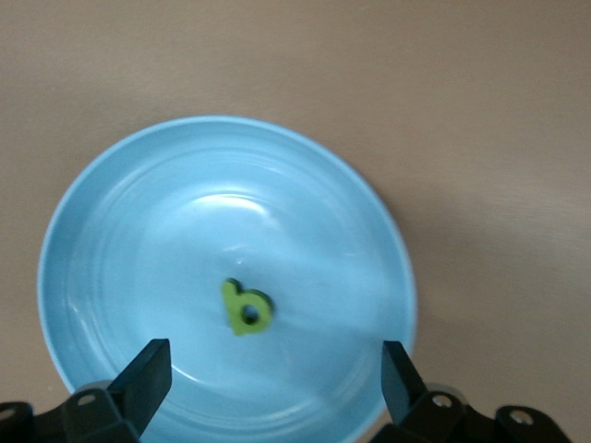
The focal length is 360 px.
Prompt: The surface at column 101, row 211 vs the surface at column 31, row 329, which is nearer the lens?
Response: Pretty sure it's the surface at column 101, row 211.

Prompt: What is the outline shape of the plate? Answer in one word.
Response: Round

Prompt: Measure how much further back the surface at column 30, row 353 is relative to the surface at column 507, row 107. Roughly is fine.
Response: The surface at column 30, row 353 is farther by 40 millimeters.

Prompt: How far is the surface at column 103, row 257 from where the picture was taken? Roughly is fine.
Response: It's about 200 millimeters away.

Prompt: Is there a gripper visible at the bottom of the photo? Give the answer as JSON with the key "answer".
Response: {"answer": "yes"}

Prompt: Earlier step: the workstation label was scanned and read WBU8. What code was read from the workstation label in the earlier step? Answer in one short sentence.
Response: The workstation label read WBU8.

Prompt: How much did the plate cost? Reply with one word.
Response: Unknown

